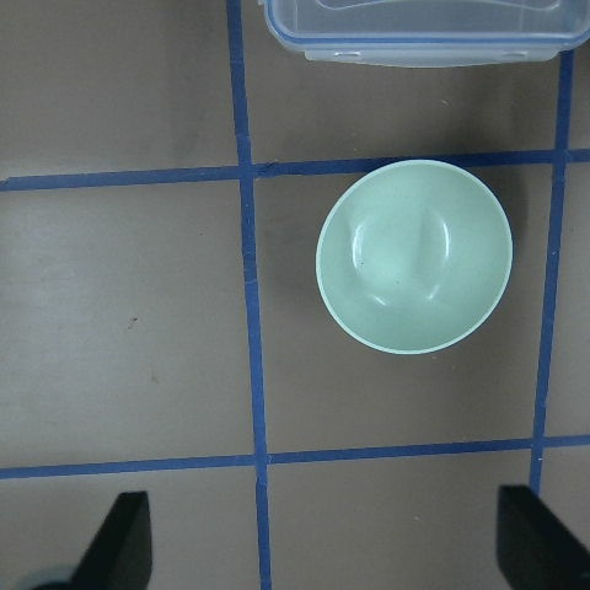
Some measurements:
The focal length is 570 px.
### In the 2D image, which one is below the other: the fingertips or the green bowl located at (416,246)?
In the 2D image, the fingertips are below the green bowl located at (416,246).

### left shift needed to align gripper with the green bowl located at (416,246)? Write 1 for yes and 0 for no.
0

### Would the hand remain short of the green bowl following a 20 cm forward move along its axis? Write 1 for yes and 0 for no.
1

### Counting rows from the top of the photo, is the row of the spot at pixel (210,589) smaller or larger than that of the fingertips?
The row number is larger for the spot at pixel (210,589).

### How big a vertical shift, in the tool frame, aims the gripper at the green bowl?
In the wrist camera image, the vertical offset of the green bowl from the gripper's pointing line is 6.4 cm up.

